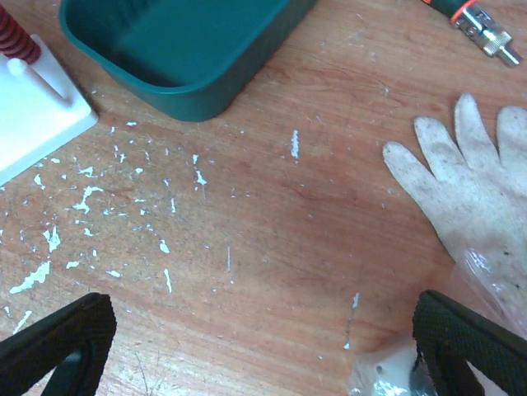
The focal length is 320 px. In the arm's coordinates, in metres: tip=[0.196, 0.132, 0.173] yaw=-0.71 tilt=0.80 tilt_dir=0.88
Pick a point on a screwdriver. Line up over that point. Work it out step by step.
Screwdriver: at (477, 16)
Going straight down, the gripper lands at: (270, 307)
Error right in the image ≈ 0.198 m
Error up in the image ≈ 0.260 m
Image right, in the arm's axes = (cos(yaw), sin(yaw)) = (cos(-0.71), sin(-0.71)) = (0.758, -0.652)
Image up, in the arm's axes = (-sin(yaw), cos(yaw)) = (0.652, 0.758)
Move = error right × image right + error up × image up = 0.198 × (0.758, -0.652) + 0.260 × (0.652, 0.758) = (0.320, 0.068) m
Goal = tip + move = (0.196, 0.132) + (0.320, 0.068) = (0.516, 0.200) m
Distance to move = √(0.320² + 0.068²) = 0.327 m
Lined up before moving (within 0.02 m)? 0.327 ≥ 0.02, so no
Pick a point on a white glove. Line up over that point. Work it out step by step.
White glove: at (482, 190)
Going straight down, the gripper lands at: (270, 307)
Error right in the image ≈ 0.174 m
Error up in the image ≈ 0.090 m
Image right, in the arm's axes = (cos(yaw), sin(yaw)) = (cos(-0.71), sin(-0.71)) = (0.758, -0.652)
Image up, in the arm's axes = (-sin(yaw), cos(yaw)) = (0.652, 0.758)
Move = error right × image right + error up × image up = 0.174 × (0.758, -0.652) + 0.090 × (0.652, 0.758) = (0.191, -0.045) m
Goal = tip + move = (0.196, 0.132) + (0.191, -0.045) = (0.387, 0.087) m
Distance to move = √(0.191² + (-0.045)²) = 0.196 m
Lined up before moving (within 0.02 m)? 0.196 ≥ 0.02, so no
